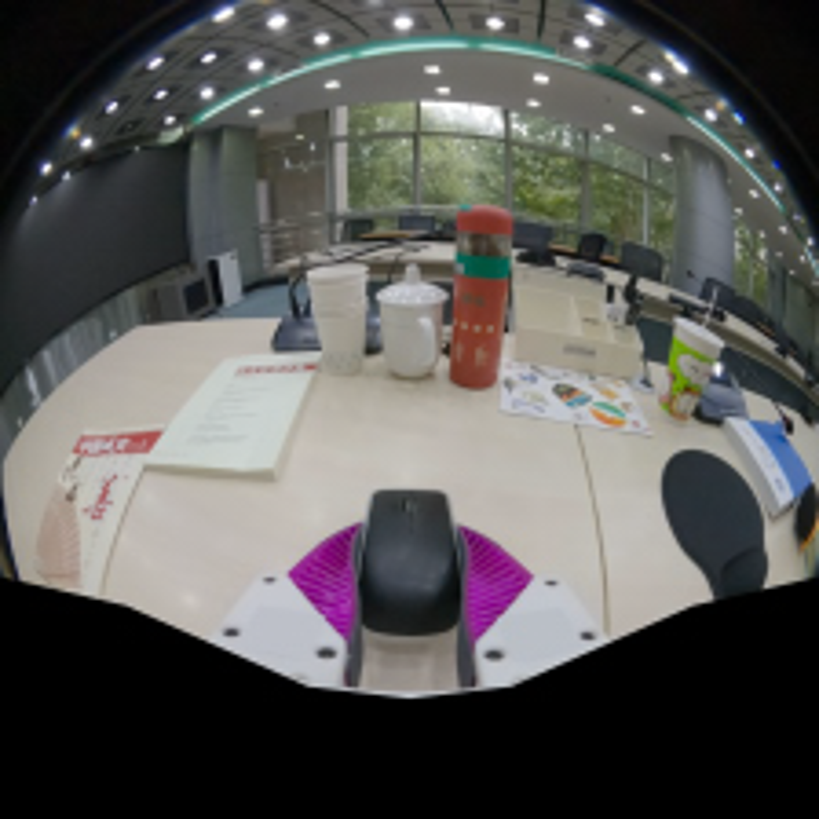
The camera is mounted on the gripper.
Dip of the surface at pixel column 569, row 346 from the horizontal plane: 84°
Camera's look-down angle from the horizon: 35°
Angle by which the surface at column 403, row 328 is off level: 87°
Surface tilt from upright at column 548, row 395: 90°
